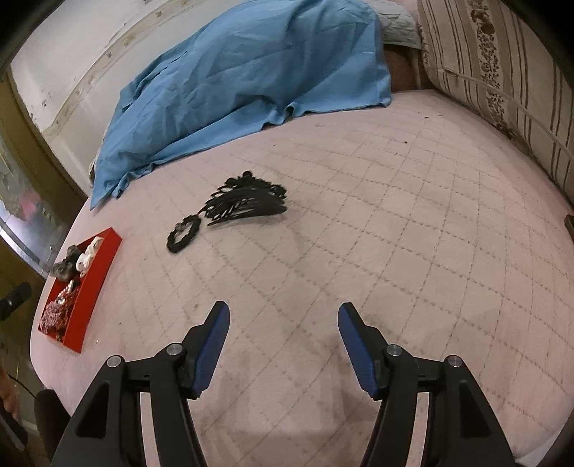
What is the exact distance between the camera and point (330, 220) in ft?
0.688

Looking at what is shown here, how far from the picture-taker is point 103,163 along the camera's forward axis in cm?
53.5

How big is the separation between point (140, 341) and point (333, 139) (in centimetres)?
37.2

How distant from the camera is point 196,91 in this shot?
1.306 feet

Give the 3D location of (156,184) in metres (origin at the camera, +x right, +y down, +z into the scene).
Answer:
(-0.296, -0.149, 0.440)

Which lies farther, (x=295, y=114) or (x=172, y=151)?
(x=172, y=151)

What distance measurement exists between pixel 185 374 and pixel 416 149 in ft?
1.061

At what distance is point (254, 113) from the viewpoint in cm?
44.4

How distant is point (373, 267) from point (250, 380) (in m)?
0.128

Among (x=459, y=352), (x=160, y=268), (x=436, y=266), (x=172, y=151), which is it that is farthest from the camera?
(x=172, y=151)

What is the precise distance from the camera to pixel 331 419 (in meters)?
0.107

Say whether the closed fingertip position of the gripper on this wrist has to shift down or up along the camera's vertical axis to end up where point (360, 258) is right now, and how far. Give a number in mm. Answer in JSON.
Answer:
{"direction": "up", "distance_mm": 28}

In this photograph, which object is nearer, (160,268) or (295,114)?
(160,268)

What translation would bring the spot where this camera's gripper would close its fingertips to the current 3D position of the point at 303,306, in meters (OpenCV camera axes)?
(0.015, 0.008, 0.036)

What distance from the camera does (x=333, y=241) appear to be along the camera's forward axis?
193 mm

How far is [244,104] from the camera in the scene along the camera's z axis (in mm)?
439

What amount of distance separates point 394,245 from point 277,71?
44.4 centimetres

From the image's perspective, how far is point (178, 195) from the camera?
355 mm

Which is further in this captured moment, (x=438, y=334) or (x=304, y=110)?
(x=304, y=110)

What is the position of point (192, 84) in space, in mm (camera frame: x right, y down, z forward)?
(-217, -388, 387)

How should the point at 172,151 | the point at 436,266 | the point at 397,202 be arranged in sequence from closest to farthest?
the point at 436,266
the point at 397,202
the point at 172,151

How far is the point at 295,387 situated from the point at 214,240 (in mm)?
182

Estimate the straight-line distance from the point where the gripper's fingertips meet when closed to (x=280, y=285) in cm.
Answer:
5.6

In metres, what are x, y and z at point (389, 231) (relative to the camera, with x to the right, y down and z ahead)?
(0.093, -0.014, 0.178)

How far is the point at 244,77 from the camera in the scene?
0.376 meters

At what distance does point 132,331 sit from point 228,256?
150 mm

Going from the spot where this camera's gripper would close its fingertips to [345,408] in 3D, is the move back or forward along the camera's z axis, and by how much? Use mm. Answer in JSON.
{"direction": "back", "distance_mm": 21}
